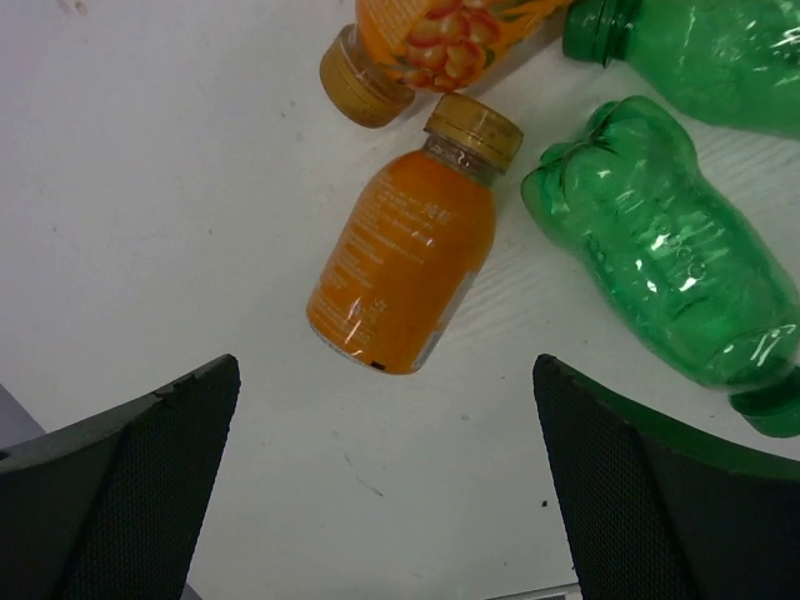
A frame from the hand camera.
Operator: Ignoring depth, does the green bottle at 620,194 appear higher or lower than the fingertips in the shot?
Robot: Higher
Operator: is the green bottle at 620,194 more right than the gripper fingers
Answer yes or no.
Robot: Yes
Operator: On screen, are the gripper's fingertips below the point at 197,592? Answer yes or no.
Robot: No
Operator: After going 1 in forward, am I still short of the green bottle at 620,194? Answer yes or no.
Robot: Yes
